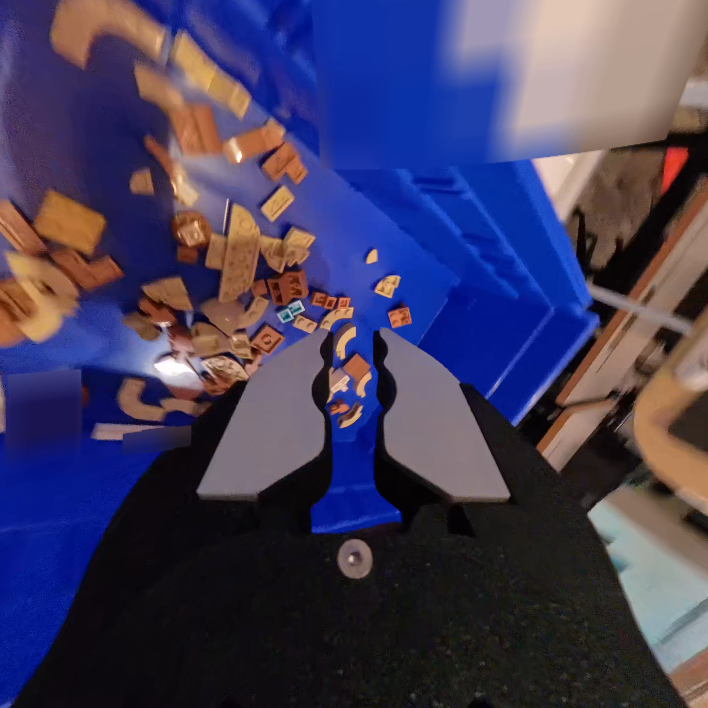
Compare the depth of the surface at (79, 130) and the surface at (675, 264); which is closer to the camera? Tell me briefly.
Pretty sure it's the surface at (79, 130).
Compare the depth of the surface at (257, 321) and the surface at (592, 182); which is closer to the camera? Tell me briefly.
Pretty sure it's the surface at (257, 321).
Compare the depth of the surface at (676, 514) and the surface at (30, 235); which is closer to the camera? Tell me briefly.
Pretty sure it's the surface at (30, 235).
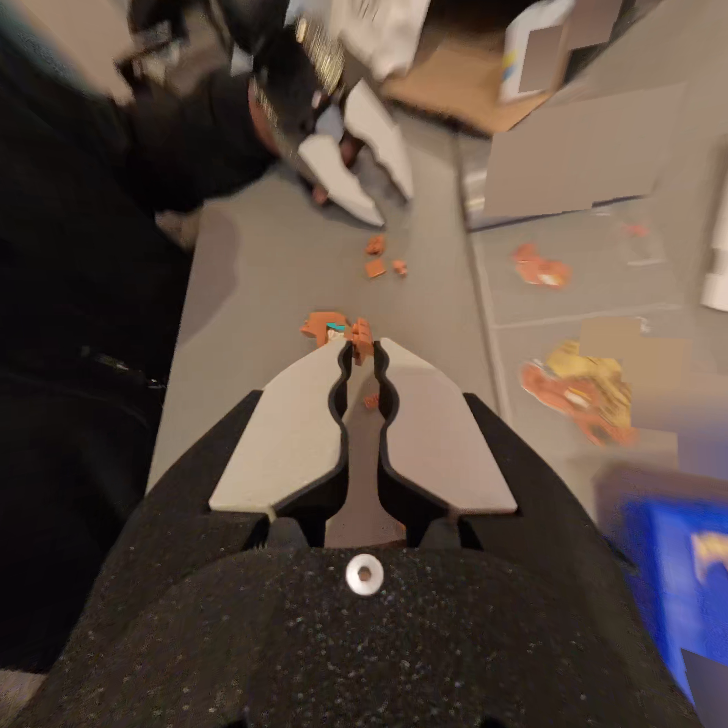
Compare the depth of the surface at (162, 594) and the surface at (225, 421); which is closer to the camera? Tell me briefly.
Pretty sure it's the surface at (162, 594).
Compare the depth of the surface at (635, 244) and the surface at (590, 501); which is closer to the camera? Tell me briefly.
Pretty sure it's the surface at (590, 501).
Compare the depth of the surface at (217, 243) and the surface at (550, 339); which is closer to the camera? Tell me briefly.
Pretty sure it's the surface at (550, 339).
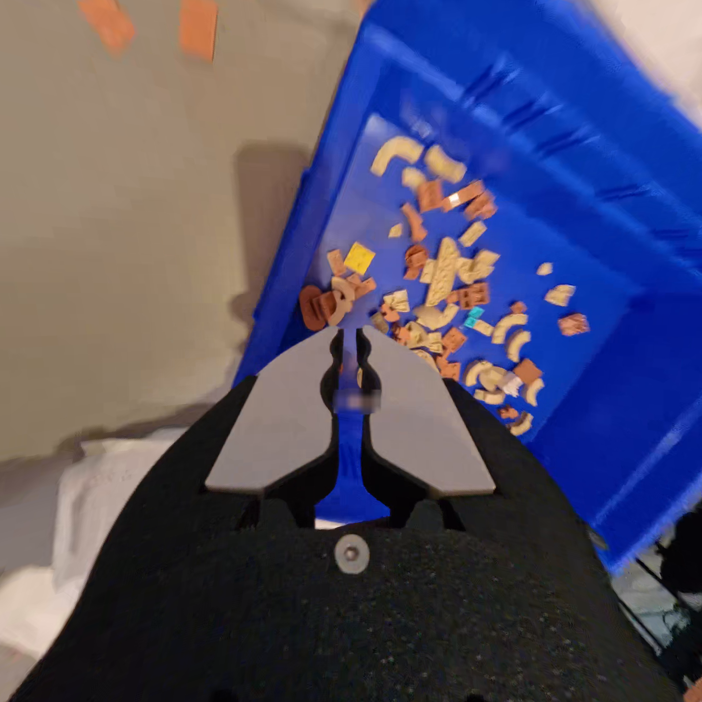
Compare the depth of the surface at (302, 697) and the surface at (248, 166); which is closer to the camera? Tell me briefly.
Pretty sure it's the surface at (302, 697).
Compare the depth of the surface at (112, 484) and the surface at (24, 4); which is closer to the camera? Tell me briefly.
Pretty sure it's the surface at (24, 4).
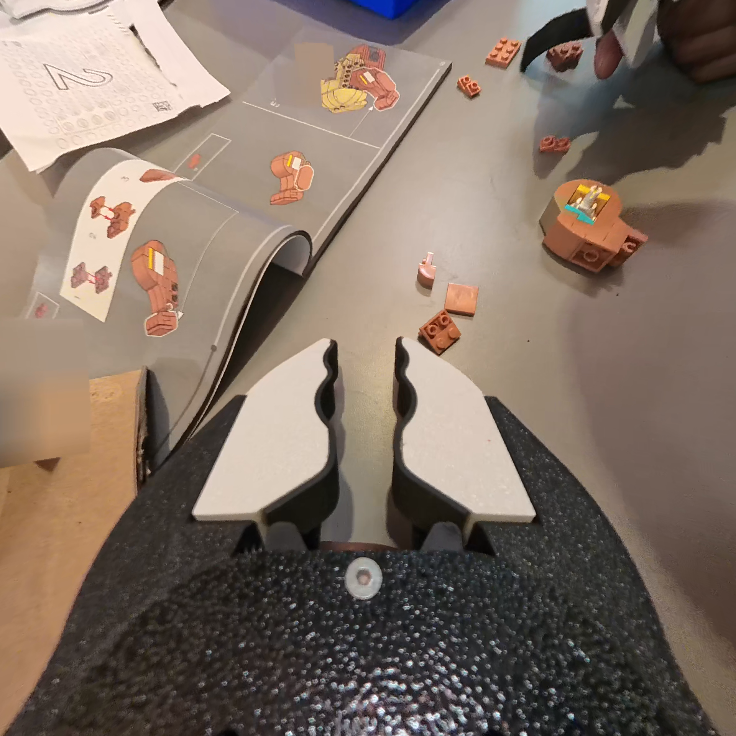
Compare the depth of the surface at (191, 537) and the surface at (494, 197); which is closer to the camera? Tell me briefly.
Pretty sure it's the surface at (191, 537).
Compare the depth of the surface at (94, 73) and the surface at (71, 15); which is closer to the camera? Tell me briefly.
Pretty sure it's the surface at (94, 73).
